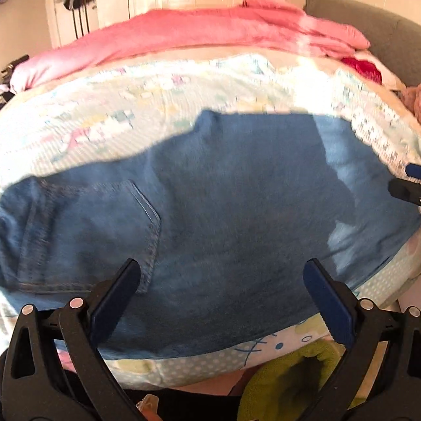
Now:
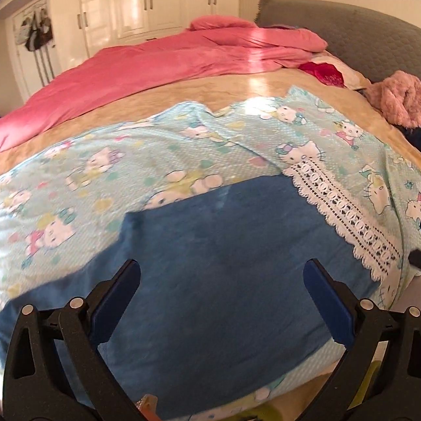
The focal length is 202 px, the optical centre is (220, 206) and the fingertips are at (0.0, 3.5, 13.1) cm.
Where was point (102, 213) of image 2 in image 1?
[167, 115]
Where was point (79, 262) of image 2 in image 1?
[135, 149]
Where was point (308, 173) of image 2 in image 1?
[362, 122]
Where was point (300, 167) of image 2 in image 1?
[355, 118]
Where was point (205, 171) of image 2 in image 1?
[273, 102]
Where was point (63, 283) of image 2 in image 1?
[112, 163]
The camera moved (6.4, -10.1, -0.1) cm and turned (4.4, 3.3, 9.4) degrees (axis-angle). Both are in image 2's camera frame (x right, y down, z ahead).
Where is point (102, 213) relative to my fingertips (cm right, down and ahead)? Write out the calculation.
Match in image 1: (167, 115)
Lens distortion: too large to triangulate
Estimated depth ≈ 25.2 cm
Right of the camera ≈ -16.9 cm
Down from the camera ≈ 0.9 cm
From the fingertips = (right, down, depth) - fingertips = (-16.9, 0.9, 25.2) - (0.0, 3.5, 13.1) = (-16.9, -2.6, 12.1) cm
If I closed now, would that point be between the fingertips? no
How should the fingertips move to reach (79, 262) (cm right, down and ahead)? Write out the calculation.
Match in image 1: (135, 149)
Lens distortion: too large to triangulate
Estimated depth ≈ 20.5 cm
Right of the camera ≈ -18.0 cm
Down from the camera ≈ 7.1 cm
From the fingertips = (right, down, depth) - fingertips = (-18.0, 7.1, 20.5) - (0.0, 3.5, 13.1) = (-18.0, 3.6, 7.4) cm
If I closed now, would that point be between the fingertips? no
